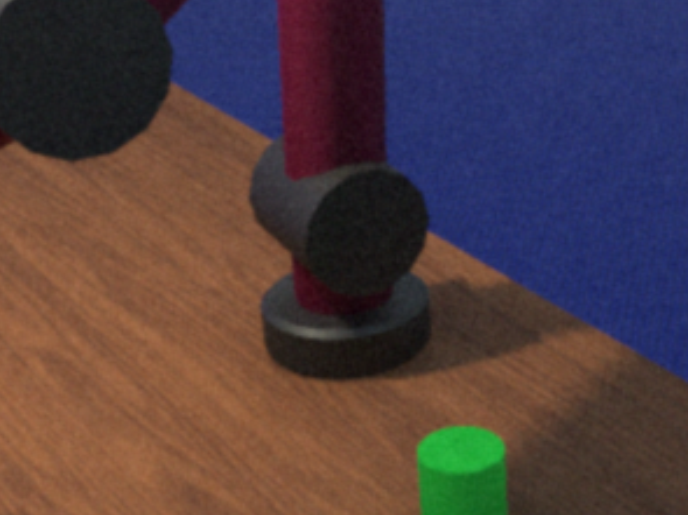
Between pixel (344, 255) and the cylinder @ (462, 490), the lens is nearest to the cylinder @ (462, 490).
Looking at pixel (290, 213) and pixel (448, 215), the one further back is pixel (448, 215).
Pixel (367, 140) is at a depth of 37.8 in.
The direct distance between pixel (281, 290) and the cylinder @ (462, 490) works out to 10.9 in.
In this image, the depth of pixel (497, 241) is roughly 106.9 in.
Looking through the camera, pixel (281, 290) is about 41.0 in away.
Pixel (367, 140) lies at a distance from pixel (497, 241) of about 69.8 in.
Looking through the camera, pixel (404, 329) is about 39.2 in away.
